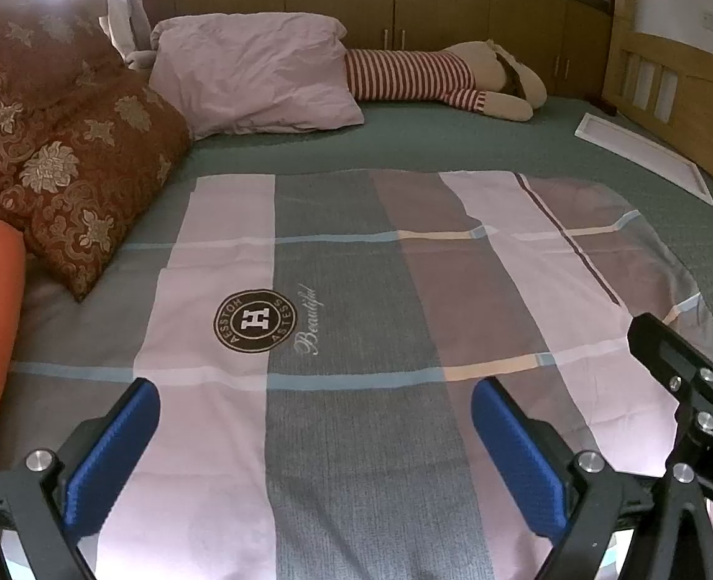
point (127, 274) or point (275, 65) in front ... Point (127, 274).
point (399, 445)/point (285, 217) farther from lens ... Point (285, 217).
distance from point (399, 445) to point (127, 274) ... 35.3 centimeters.
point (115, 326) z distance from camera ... 33.8 centimeters.
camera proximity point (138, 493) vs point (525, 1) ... Point (138, 493).
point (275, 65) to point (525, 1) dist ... 111.0 centimeters.
